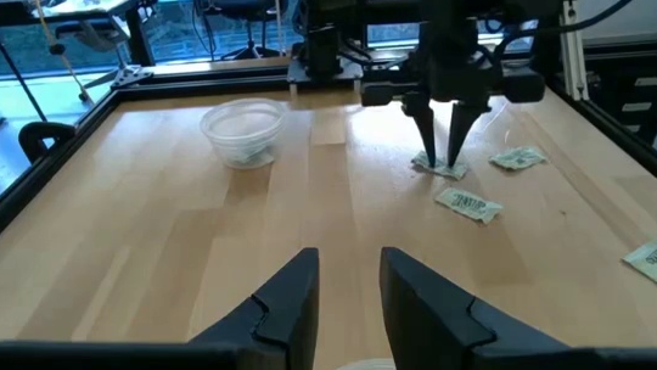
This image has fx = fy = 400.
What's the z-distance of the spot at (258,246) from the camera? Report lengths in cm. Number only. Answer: 37.1
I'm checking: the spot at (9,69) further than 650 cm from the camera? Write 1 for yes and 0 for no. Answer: 0
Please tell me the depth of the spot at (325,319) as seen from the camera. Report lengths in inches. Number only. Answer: 11.8
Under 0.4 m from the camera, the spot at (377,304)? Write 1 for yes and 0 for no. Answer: 1
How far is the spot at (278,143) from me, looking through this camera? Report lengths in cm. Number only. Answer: 52.9
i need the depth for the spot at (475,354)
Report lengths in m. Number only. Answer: 0.058
